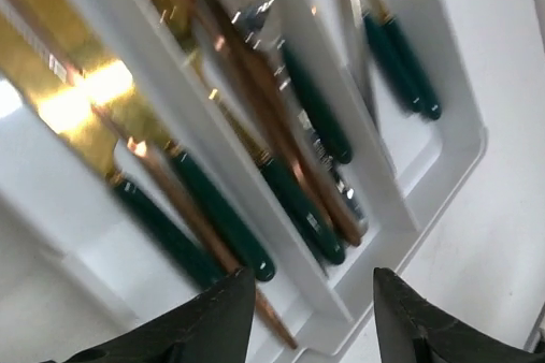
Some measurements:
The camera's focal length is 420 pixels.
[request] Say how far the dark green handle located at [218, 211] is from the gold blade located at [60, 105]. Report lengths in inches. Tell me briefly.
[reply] Best guess: 3.0in.
